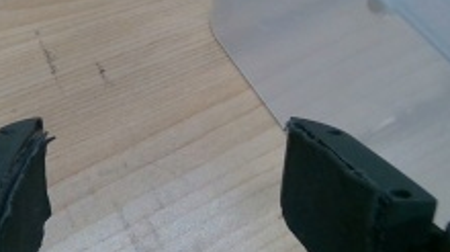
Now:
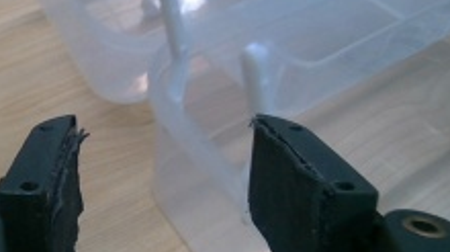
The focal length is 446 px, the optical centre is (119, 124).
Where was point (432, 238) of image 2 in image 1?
on the gripper
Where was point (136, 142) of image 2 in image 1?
out of view
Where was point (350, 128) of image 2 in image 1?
out of view
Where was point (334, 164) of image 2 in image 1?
on the gripper
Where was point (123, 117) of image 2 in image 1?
out of view
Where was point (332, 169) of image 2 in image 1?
on the gripper
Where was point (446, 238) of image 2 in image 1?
on the gripper
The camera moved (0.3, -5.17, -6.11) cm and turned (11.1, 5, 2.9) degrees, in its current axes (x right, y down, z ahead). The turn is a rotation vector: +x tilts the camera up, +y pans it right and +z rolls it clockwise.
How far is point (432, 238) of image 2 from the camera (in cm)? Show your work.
In image 1: it moves with the camera, so can't triangulate
Estimated depth ≈ 6.3 cm
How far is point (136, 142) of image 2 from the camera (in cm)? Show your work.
In image 1: out of view, so can't triangulate
Estimated depth ≈ 32.0 cm
